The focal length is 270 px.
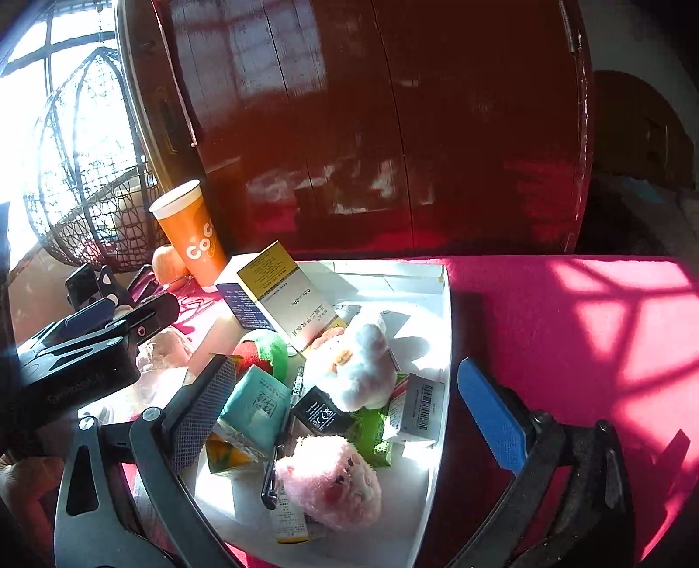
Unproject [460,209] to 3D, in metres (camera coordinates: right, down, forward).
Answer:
(0.146, -0.097, 0.315)

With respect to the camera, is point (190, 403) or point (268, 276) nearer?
point (190, 403)

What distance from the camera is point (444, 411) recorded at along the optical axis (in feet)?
0.55

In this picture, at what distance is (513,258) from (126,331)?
0.41 meters

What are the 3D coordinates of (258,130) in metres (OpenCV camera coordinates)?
(-0.115, -0.202, 0.296)

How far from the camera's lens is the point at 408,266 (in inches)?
11.78

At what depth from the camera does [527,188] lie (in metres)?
0.27

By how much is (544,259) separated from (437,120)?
0.24 meters

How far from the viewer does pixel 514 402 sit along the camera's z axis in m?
0.07

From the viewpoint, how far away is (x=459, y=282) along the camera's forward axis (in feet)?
1.03

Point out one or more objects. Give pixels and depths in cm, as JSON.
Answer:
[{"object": "pink plush", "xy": [330, 485], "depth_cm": 12.5}, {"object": "yellow-and-white box", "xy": [288, 295], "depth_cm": 25.7}, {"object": "teal packet", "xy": [256, 406], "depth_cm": 18.2}, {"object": "black charger", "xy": [321, 414], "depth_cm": 18.3}, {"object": "white plush", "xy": [362, 362], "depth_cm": 17.5}, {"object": "white tray", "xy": [432, 441], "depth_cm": 16.3}]

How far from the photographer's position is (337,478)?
0.424ft

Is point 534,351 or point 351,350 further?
point 534,351

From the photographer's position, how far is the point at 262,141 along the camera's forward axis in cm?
30.7

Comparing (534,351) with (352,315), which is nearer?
(534,351)

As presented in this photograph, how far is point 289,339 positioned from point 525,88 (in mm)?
376

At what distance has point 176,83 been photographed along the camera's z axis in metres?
0.25

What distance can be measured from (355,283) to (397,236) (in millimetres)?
94
